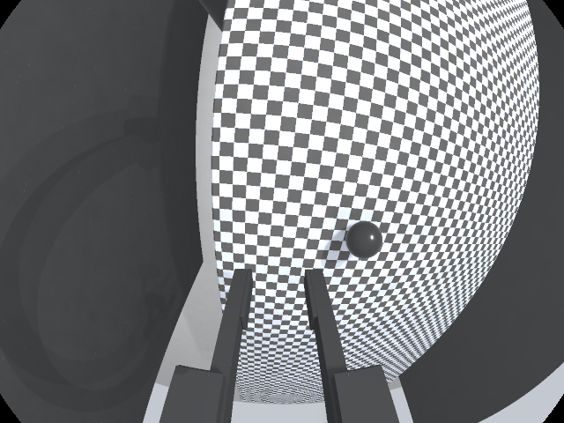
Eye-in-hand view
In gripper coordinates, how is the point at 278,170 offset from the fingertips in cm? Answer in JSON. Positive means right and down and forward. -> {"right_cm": 0.1, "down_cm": -4.0, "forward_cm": 10.2}
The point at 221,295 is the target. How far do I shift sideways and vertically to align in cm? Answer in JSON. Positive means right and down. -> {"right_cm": -8.0, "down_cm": 13.1}
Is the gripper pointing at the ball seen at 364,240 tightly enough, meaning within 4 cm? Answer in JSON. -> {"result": false}
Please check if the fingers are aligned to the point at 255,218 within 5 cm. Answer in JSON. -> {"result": true}
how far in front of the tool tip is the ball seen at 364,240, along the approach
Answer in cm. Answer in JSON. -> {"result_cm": 6.8}
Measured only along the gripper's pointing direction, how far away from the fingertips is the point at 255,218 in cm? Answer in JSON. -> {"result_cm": 10.3}
